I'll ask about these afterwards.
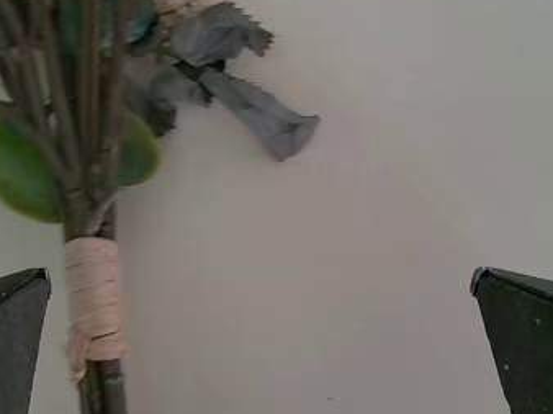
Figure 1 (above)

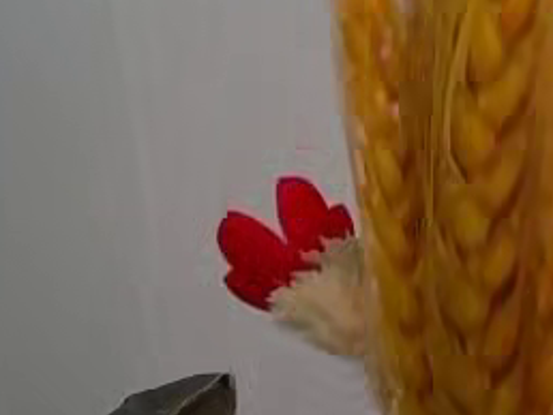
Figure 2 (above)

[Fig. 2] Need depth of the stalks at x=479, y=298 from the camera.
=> 0.104m
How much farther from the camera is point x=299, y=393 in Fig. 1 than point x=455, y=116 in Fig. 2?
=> 0.076m
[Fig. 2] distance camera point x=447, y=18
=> 0.106m
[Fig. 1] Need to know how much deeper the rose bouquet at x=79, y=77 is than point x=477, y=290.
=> 0.066m
